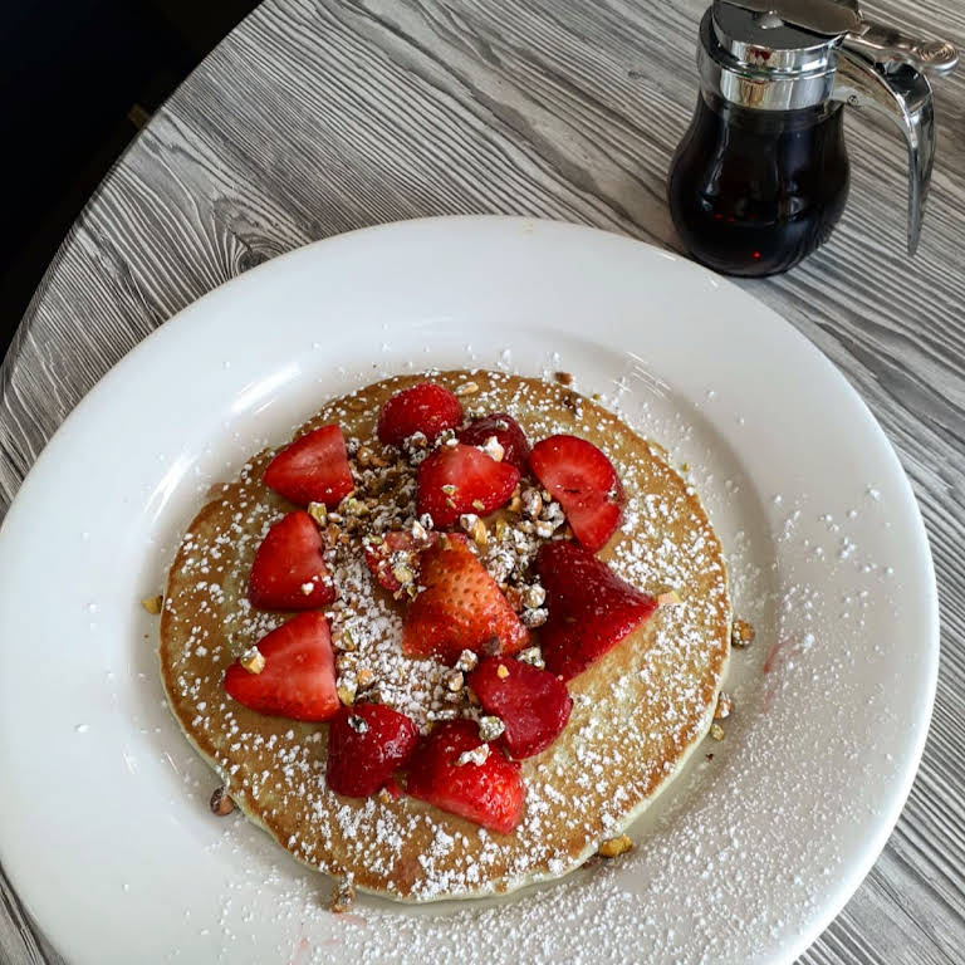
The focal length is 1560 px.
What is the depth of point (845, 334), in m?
0.585
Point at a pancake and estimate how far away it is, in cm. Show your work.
Location: (562, 778)
Edge pixels: (175, 713), (728, 627)
Size in the image = √((728 − 175)² + (713 − 627)²) = 560 px
True size ≈ 18.5 cm
Depth = focal length × true size ÷ size in the image = 1560 × 18.5 ÷ 560 = 51.5 cm
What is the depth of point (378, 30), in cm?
67.9
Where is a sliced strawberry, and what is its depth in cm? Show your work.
Location: (584, 607)
Edge pixels: (574, 543), (589, 664)
Size in the image = √((589 − 574)² + (664 − 543)²) = 122 px
True size ≈ 4.0 cm
Depth = focal length × true size ÷ size in the image = 1560 × 4.0 ÷ 122 = 51.1 cm
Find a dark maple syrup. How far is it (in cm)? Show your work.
Location: (758, 185)
Edge pixels: (680, 238), (842, 127)
Size in the image = √((842 − 680)² + (238 − 127)²) = 196 px
True size ≈ 7.0 cm
Depth = focal length × true size ÷ size in the image = 1560 × 7.0 ÷ 196 = 55.7 cm
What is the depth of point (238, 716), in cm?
52.1
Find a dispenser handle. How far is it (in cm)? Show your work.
Location: (900, 108)
Edge pixels: (850, 35), (917, 246)
Size in the image = √((917 − 850)² + (246 − 35)²) = 221 px
True size ≈ 7.2 cm
Depth = focal length × true size ÷ size in the image = 1560 × 7.2 ÷ 221 = 50.8 cm
